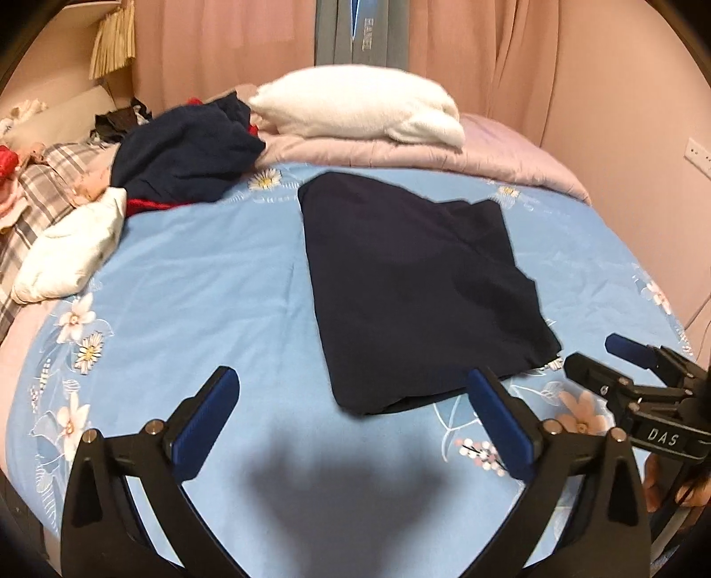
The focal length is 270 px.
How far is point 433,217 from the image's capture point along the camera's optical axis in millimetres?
347

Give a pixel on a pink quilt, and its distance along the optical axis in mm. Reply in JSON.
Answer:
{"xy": [489, 156], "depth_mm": 597}

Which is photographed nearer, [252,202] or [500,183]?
[252,202]

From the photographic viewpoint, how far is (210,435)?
0.083 meters

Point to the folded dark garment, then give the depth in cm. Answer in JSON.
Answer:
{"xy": [413, 289], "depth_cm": 30.8}

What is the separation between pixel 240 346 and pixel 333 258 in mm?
152

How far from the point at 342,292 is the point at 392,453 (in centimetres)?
17.6

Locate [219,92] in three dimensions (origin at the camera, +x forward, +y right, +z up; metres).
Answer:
(0.846, -0.592, 0.859)

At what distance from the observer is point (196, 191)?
1.484ft

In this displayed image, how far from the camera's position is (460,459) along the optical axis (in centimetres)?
19.5

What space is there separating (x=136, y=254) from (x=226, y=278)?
21.5 centimetres

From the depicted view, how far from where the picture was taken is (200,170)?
43.6 cm

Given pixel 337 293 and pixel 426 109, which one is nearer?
pixel 337 293

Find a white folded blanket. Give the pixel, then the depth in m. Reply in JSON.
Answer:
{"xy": [360, 105], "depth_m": 0.515}

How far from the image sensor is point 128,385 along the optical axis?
212mm

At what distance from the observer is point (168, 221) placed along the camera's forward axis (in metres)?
0.423

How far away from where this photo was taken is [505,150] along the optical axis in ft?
2.090

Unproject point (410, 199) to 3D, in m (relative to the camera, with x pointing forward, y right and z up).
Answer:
(0.353, 0.072, 0.125)

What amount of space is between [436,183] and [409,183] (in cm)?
6.4

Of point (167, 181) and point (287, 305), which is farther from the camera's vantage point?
point (167, 181)
